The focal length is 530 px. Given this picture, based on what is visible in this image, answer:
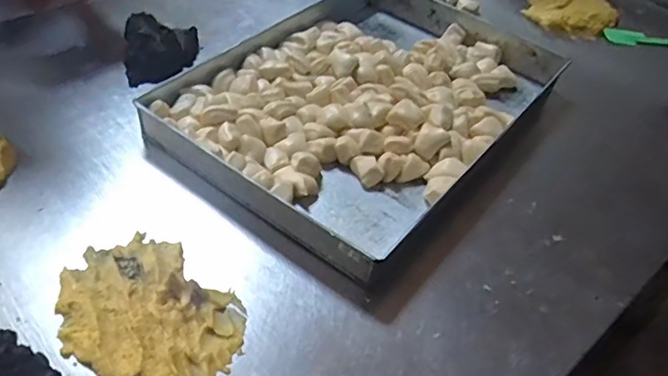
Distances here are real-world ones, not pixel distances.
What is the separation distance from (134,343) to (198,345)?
2.51 inches

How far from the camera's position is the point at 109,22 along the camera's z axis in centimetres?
96.1

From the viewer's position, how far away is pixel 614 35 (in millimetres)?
1142

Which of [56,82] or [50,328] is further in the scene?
[56,82]

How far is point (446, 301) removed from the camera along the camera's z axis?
626 millimetres

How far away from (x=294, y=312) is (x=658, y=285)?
93.5cm

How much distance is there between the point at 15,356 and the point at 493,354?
0.498 metres

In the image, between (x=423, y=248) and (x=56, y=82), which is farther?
(x=56, y=82)

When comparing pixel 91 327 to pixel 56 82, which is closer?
pixel 91 327

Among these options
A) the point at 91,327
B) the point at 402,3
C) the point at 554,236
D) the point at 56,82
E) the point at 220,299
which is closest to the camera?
the point at 91,327

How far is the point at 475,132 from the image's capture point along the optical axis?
802mm

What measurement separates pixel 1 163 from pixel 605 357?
4.685ft

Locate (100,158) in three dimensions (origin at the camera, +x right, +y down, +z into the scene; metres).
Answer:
(-0.325, -0.041, 0.719)

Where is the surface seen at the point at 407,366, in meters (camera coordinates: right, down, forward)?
(0.075, 0.187, 0.551)

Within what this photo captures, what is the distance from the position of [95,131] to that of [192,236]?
0.255m

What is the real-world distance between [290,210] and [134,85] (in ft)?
1.303

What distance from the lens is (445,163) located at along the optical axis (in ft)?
2.501

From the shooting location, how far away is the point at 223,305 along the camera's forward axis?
0.570m

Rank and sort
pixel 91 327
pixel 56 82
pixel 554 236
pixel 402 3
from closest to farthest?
pixel 91 327, pixel 554 236, pixel 56 82, pixel 402 3

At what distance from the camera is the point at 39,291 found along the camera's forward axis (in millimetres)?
552

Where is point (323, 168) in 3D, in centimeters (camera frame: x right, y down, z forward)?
(-1.7, -2.7, 75.2)

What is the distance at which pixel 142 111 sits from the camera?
721mm

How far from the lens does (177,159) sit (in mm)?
722
